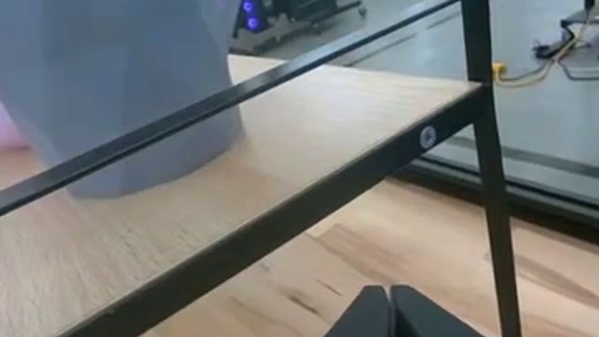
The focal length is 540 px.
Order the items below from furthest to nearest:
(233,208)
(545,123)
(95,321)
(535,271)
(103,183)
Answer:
(545,123) → (535,271) → (103,183) → (233,208) → (95,321)

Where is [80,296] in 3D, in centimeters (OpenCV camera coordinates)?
(-5.4, 3.2, 13.4)

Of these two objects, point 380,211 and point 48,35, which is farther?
point 380,211

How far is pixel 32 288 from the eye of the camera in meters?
0.144

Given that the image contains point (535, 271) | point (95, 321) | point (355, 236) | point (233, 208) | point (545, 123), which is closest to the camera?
point (95, 321)

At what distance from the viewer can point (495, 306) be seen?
0.294 m

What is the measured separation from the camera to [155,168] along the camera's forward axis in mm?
181

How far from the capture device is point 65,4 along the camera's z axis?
0.152 meters

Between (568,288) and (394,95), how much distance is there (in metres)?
0.175

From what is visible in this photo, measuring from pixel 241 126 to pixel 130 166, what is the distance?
0.048 m

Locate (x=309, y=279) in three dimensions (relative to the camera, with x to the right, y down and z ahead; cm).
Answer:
(0.7, 7.6, 36.3)

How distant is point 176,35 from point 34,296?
0.085 m

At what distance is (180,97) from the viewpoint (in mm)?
176

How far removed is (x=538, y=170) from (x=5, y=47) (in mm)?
2137

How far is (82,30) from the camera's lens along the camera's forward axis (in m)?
0.156

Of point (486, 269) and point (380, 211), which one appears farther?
point (380, 211)

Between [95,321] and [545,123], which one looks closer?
[95,321]

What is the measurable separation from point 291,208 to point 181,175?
0.166 ft

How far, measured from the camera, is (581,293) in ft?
0.934

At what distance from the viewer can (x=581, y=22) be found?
3.078 metres

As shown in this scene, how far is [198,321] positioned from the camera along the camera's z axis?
35.6 cm

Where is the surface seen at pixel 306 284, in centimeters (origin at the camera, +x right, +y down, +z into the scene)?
(0.5, 7.9, 36.0)

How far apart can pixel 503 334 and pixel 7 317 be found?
0.695ft
